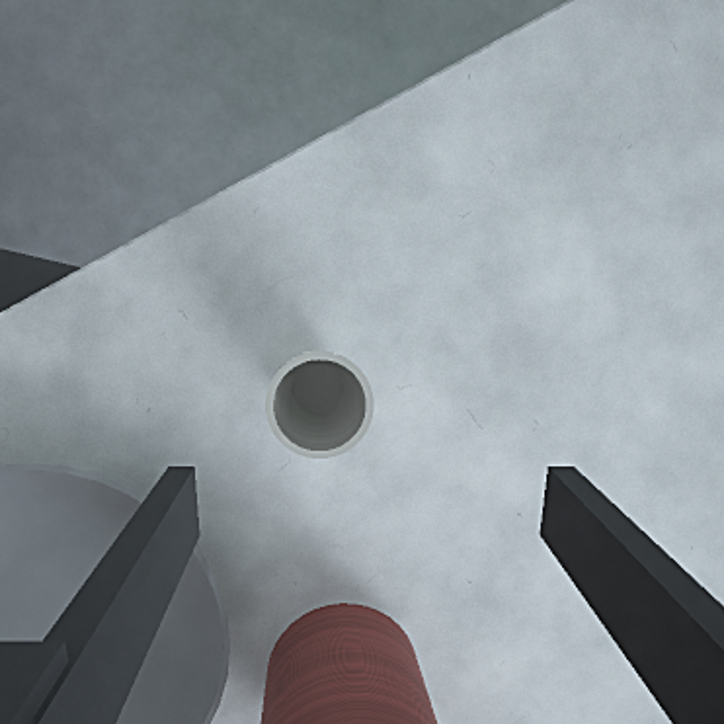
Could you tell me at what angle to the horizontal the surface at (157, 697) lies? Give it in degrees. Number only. 33
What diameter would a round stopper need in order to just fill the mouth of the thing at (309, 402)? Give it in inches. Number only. 1.5
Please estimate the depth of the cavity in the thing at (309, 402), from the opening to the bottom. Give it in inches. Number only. 2.0
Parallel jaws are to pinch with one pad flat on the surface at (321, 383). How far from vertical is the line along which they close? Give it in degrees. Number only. 0
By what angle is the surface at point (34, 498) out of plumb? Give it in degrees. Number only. 55
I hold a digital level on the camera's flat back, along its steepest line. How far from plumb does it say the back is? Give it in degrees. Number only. 82
